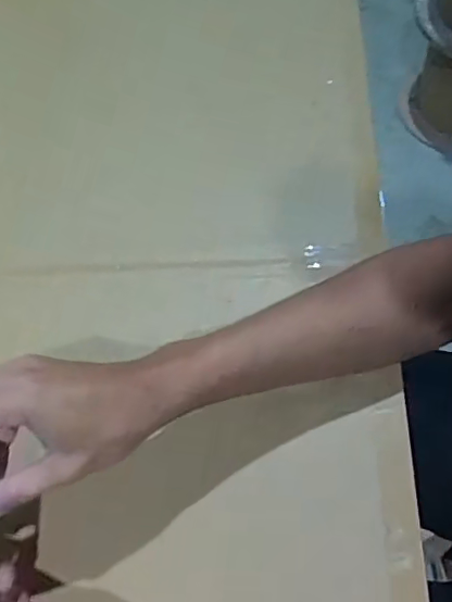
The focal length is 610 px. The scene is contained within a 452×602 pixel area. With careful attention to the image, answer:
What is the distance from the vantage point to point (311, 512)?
17.79 inches

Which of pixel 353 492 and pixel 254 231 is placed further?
pixel 254 231

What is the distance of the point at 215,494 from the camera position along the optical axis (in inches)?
17.95

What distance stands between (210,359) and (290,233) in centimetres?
18.9

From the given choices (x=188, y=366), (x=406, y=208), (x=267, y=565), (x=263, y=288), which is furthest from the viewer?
(x=406, y=208)

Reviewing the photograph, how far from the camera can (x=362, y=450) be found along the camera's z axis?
1.506 feet

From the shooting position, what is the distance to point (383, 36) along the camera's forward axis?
1.50 metres

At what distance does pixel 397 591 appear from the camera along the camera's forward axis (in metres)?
0.42

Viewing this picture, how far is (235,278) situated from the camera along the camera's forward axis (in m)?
0.54

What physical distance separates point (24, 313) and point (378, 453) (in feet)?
1.03

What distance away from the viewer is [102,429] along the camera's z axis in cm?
37.9

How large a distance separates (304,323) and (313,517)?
146mm

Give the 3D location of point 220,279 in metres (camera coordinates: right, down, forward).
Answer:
(-0.004, -0.019, 0.540)

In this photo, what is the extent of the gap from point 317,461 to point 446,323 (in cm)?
14.0

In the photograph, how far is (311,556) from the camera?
0.44 metres

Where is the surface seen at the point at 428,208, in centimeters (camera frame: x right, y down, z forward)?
(47.5, -21.7, 137.3)

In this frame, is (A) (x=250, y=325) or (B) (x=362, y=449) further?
(B) (x=362, y=449)

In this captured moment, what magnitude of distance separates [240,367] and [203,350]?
2.7 cm

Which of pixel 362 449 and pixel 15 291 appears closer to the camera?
pixel 362 449

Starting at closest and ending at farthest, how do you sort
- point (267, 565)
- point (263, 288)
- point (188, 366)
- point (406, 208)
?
point (188, 366) < point (267, 565) < point (263, 288) < point (406, 208)

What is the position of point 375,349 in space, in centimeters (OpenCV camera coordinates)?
(10.8, 3.5, 43.2)

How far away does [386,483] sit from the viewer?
1.482 feet
